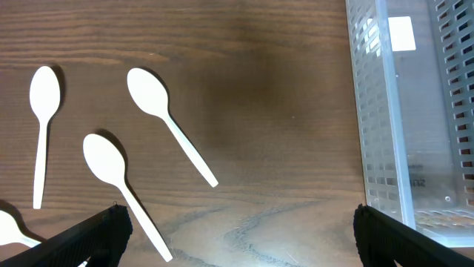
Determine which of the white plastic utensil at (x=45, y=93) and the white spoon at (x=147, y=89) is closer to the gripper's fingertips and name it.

white spoon

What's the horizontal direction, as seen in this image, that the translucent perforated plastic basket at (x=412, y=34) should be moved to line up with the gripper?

left

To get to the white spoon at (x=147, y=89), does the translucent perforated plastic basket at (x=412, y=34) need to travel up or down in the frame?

down

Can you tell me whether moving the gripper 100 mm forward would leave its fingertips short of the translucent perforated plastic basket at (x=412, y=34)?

Yes.

